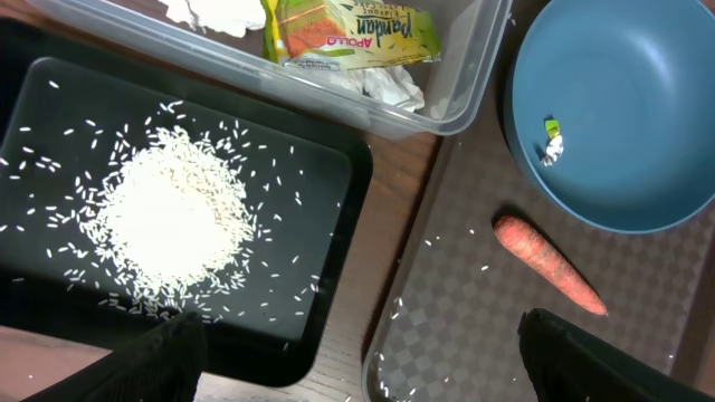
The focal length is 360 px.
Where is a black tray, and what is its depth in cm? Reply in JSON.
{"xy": [113, 91], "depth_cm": 26.9}
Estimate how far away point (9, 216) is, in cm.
26.1
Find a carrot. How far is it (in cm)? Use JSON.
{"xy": [520, 238], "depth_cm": 28.9}
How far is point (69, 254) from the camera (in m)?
0.266
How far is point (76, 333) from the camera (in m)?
0.246
